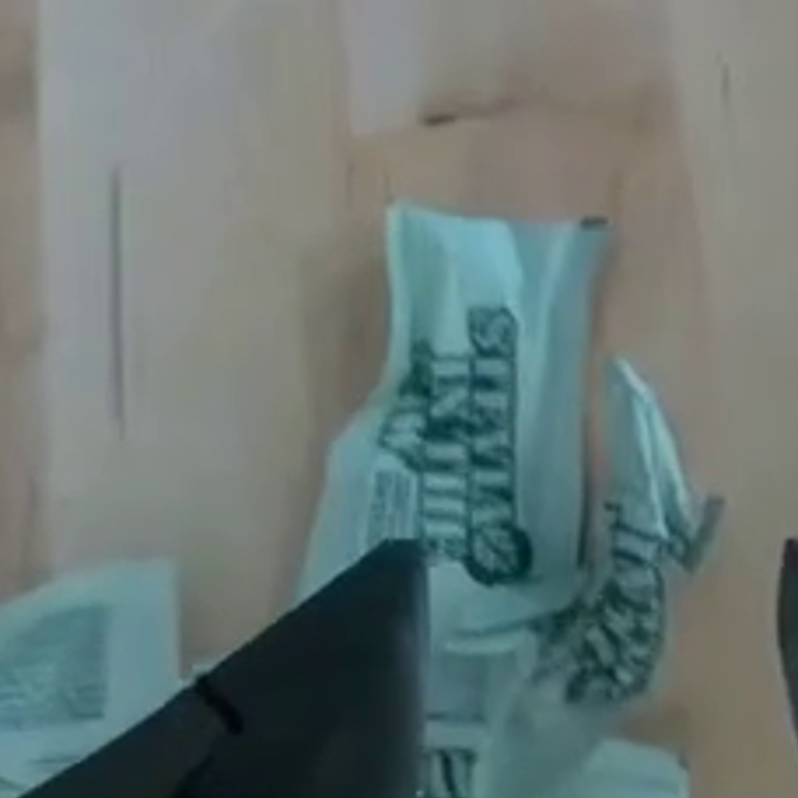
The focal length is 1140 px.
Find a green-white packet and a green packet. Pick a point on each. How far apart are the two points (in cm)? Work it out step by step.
Green-white packet: pixel (57, 673), depth ≈ 14.2 cm
Green packet: pixel (453, 460), depth ≈ 13.7 cm
Offset across the image ≈ 5.6 cm
Depth offset = 14.2 − 13.7 = 0.5 cm
Straight-line distance = √(offset across the image² + depth offset²) = √(5.6² + 0.5²) = 5.6 cm
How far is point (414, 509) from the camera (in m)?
0.14
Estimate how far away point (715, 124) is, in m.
0.14
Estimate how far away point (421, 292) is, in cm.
14.1
